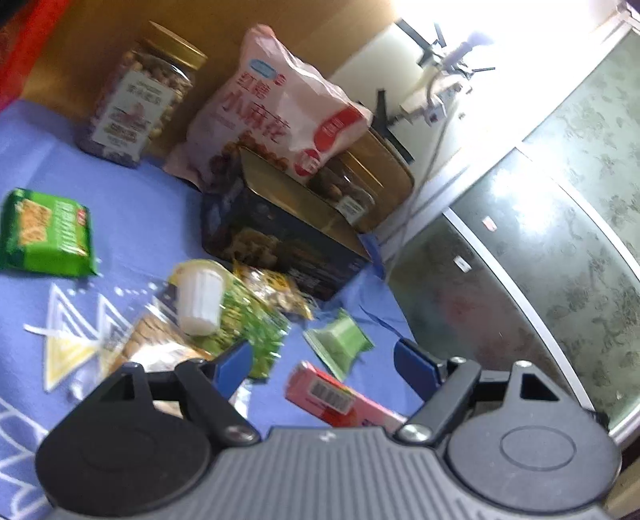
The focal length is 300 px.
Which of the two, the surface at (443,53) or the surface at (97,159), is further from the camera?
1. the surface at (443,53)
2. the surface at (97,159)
1. the surface at (443,53)
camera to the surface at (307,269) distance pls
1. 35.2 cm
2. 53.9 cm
1. 35.2 cm
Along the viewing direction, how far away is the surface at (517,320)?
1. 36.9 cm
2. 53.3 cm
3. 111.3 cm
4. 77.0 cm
2. 53.3 cm
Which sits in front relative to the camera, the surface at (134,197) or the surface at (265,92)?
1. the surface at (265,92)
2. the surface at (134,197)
2. the surface at (134,197)
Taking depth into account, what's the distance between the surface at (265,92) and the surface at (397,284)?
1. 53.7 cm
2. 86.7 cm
1. 53.7 cm
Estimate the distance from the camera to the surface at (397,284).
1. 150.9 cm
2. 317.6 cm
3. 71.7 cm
3. 71.7 cm
